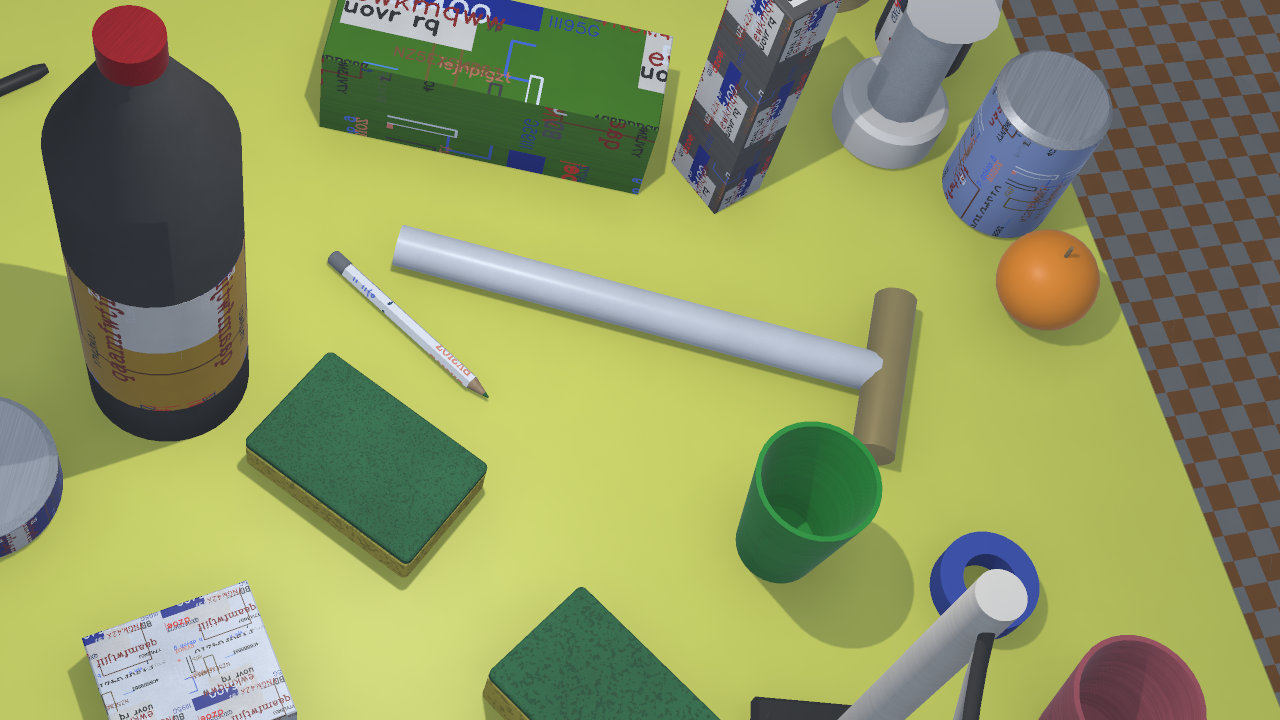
Comparing the spot at pixel 1160,394 with the bottle at 151,231, the object at greater depth is the spot at pixel 1160,394.
Comparing the box at 499,85 with the spot at pixel 1107,235, the object at greater depth is the spot at pixel 1107,235.
Comparing the spot at pixel 1009,107 with the spot at pixel 999,47, the object at greater depth is the spot at pixel 999,47.
The camera is separated from the sponge at 366,463 by 96.9 cm.
Straight-line distance, the bottle at 151,231 to the hammer at 697,324: 36.7 cm.
Measured from the camera, the hammer at 697,324 is 105.2 cm away.
A string stretched from the sponge at 366,463 to the box at 499,85 would measure 24.2 cm.
